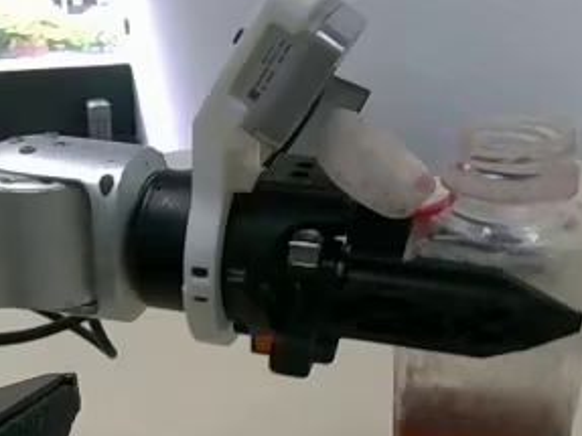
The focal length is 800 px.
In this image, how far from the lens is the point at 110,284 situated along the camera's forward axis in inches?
10.41

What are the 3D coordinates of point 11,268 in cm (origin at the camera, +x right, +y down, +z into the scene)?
(-9.1, 1.7, 25.7)

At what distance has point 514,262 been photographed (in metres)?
0.226

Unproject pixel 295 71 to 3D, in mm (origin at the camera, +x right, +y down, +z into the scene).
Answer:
(1, -38, 222)

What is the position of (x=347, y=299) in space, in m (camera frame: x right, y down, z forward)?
(0.017, 0.024, 0.235)

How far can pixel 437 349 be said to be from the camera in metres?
0.236

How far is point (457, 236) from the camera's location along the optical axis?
231 mm

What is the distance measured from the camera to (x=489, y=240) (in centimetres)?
22.9

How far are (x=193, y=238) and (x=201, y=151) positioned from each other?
2.6 centimetres

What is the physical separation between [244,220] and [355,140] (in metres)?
0.041

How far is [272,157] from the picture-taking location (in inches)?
9.53

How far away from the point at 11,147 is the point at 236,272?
0.095m

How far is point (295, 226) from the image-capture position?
0.786 ft

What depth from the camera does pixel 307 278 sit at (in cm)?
23.6

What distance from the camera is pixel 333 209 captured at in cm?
24.1
